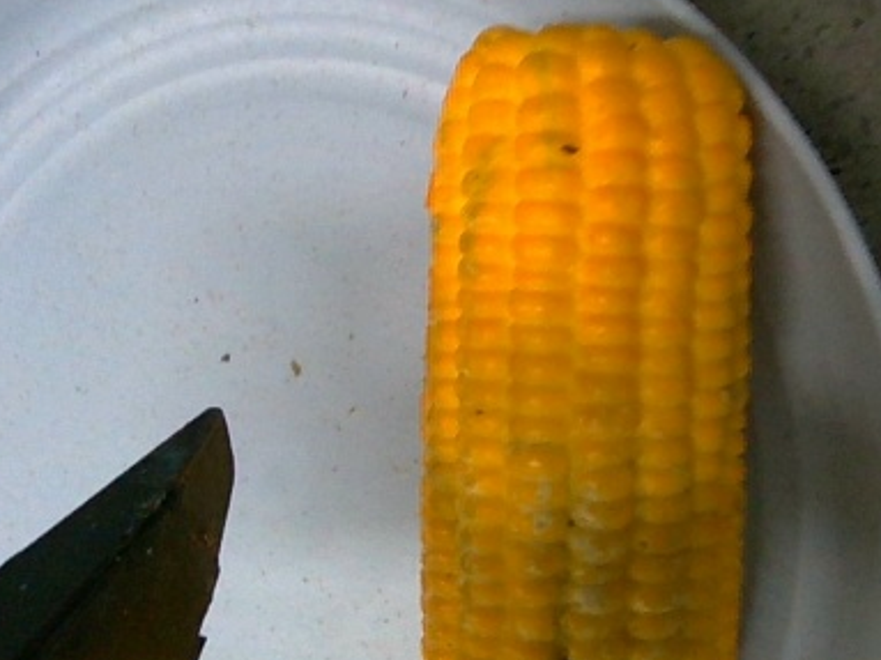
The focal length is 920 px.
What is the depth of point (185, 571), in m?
0.088
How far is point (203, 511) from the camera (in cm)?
9.2
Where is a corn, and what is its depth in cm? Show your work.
Location: (590, 187)
Endpoints: (424, 395), (746, 400)
Size in pixels = √((746 − 424)² + (400 − 395)²) = 322 px
Actual size ≈ 4.5 cm
Depth = focal length × actual size ÷ size in pixels = 920 × 4.5 ÷ 322 = 12.9 cm
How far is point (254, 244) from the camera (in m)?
0.174
